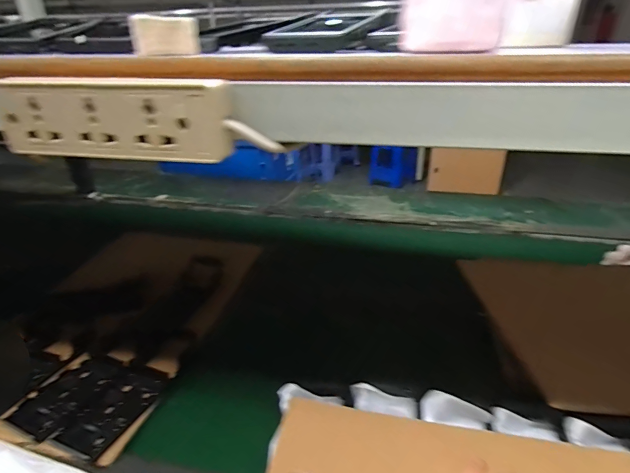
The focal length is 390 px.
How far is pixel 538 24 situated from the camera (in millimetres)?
645

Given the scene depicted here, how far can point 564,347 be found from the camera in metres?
0.971

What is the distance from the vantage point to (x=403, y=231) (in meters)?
1.072

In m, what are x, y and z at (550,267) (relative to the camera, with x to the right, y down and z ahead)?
(0.597, 0.078, 1.005)

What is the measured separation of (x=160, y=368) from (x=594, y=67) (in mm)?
643

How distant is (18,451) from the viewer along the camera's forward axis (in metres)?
0.409

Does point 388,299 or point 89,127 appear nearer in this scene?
point 89,127

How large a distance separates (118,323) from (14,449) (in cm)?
31.5

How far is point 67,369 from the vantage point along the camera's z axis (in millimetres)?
634

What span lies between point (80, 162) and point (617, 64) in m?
1.665

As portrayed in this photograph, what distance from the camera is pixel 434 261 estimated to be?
3.307 feet

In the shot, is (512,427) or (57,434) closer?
(512,427)

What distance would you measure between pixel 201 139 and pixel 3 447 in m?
0.404

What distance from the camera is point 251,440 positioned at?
1.870 ft

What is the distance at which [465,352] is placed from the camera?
959 millimetres

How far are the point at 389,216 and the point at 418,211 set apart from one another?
122 millimetres

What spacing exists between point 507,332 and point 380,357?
0.342 meters

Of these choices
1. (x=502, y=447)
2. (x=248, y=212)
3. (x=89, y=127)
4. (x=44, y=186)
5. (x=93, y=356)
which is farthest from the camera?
(x=44, y=186)

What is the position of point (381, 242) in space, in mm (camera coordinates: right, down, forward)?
(174, 15, 1031)

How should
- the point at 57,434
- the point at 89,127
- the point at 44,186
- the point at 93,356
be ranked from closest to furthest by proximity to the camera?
1. the point at 89,127
2. the point at 57,434
3. the point at 93,356
4. the point at 44,186

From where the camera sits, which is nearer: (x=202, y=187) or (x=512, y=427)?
(x=512, y=427)

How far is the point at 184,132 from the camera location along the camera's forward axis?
0.862 ft

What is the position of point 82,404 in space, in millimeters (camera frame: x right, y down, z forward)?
(-337, 244, 566)
